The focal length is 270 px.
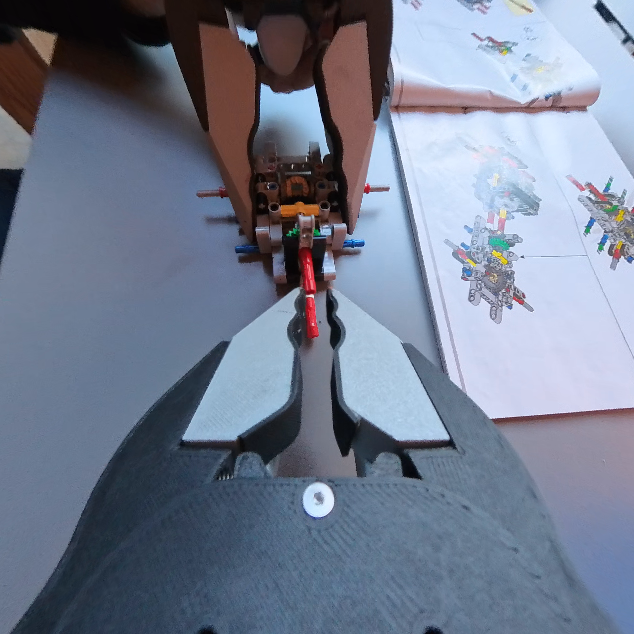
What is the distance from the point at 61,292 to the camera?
16.8cm

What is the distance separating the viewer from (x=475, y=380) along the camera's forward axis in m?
0.162

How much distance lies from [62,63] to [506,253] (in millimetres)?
404

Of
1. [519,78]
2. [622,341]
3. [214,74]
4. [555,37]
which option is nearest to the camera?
[214,74]

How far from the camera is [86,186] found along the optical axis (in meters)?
0.195

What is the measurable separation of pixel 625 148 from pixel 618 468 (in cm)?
27.2

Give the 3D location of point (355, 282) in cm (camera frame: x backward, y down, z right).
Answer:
(-18.2, -2.3, 2.6)

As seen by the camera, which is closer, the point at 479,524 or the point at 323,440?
the point at 479,524

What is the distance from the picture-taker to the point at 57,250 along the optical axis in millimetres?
177

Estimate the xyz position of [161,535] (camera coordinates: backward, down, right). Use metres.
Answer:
(-0.045, 0.037, -0.026)

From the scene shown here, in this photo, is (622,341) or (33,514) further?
(622,341)

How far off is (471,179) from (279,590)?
0.863 feet

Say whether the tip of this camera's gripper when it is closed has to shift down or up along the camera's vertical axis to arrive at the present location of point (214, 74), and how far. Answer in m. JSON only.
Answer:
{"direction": "up", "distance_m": 0.103}

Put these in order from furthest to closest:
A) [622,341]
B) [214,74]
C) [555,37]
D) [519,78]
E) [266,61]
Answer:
[555,37] > [519,78] > [622,341] > [266,61] > [214,74]

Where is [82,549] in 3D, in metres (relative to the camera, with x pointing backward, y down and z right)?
(-0.046, 0.041, -0.041)

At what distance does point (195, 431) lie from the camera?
65mm

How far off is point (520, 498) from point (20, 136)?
1803 millimetres

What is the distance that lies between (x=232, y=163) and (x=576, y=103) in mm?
319

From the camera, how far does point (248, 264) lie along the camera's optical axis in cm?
18.2

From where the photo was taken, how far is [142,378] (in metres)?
0.154

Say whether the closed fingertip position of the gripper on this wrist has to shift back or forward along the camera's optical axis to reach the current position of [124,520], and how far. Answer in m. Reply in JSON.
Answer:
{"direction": "back", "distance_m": 0.103}

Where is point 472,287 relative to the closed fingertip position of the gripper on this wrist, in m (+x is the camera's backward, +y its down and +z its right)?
(-0.029, -0.006, 0.107)

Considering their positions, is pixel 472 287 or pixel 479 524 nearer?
pixel 479 524

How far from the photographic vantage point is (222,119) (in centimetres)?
13.8

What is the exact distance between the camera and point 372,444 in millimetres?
67

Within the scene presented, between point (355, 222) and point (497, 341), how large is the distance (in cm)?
12.1

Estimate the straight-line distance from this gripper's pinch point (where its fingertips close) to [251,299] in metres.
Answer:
0.047
